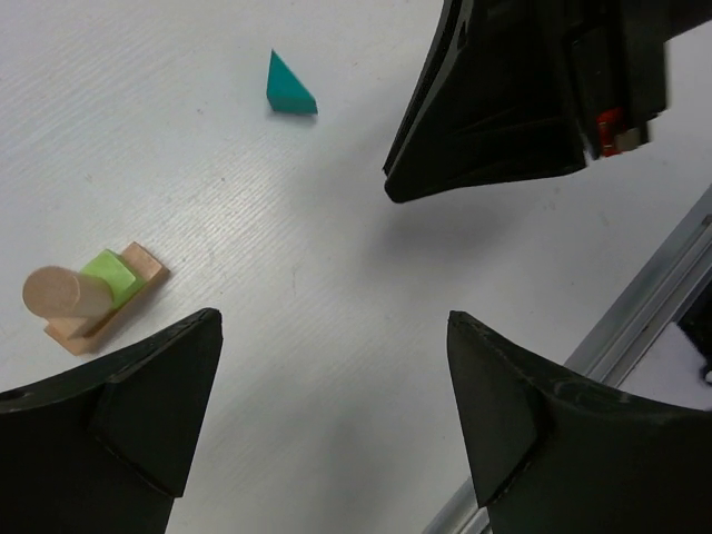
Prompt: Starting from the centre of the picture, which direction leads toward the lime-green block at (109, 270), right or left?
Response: Left

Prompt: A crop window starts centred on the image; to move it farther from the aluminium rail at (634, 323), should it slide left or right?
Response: Left

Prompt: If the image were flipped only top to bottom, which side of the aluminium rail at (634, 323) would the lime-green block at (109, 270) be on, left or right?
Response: Left

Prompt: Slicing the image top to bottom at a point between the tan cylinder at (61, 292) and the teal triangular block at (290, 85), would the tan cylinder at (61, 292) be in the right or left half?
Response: Left

